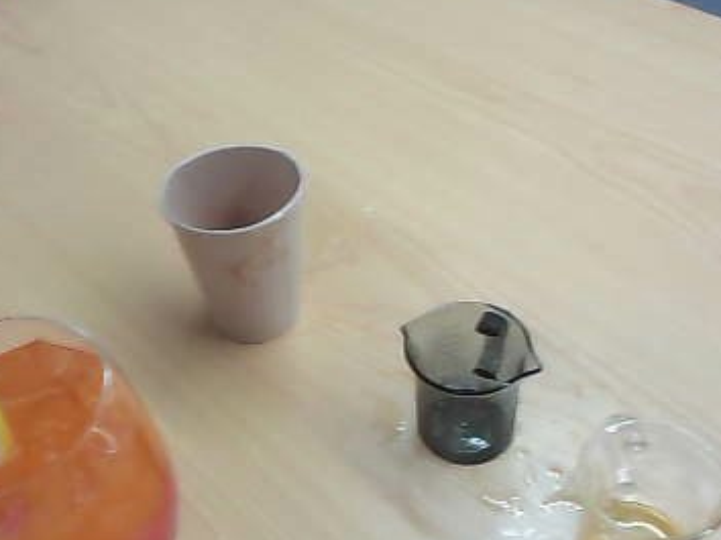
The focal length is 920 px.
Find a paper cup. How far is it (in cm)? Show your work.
Location: (233, 202)
Edges: (227, 334), (234, 145)
Size in the image = √((234 − 227)² + (334 − 145)²) = 189 px
Physical size ≈ 10.5 cm
Depth = focal length × physical size / size in the image = 920 × 10.5 / 189 = 51.1 cm
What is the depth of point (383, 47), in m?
0.73
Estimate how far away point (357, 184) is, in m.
0.62
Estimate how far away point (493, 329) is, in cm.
45.7
